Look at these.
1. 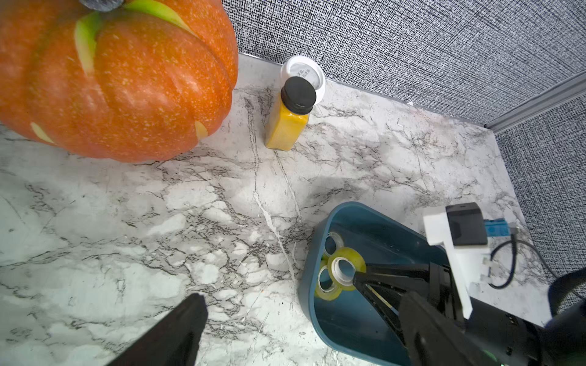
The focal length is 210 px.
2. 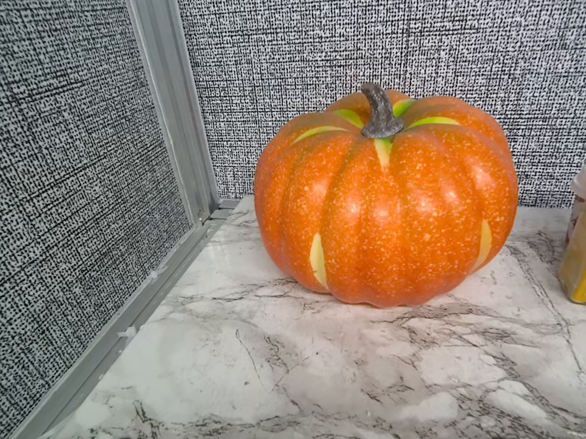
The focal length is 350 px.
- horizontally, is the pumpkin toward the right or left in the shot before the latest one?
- Left.
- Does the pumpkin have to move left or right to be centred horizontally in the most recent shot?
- Left.
